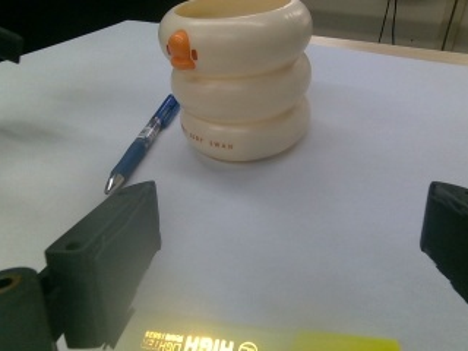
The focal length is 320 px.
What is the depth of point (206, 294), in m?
0.16
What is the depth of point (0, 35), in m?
0.26
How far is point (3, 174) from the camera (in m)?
0.25
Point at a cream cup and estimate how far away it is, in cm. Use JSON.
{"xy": [225, 38], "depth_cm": 17.6}
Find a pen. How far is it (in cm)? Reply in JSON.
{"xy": [164, 116], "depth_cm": 28.7}
